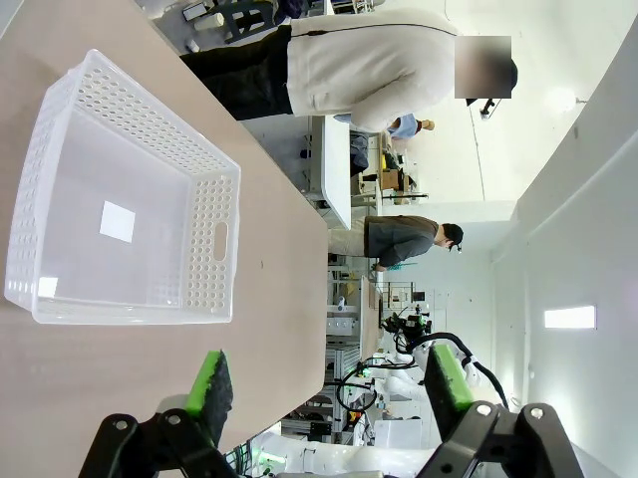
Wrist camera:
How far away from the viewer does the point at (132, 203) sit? 40.7cm, roughly.
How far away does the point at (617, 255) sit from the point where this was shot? 218.7cm from the camera.
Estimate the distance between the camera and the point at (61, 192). Around 29.3cm.
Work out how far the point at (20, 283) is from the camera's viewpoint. Around 21.4cm.
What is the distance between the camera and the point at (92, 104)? 29.9cm.
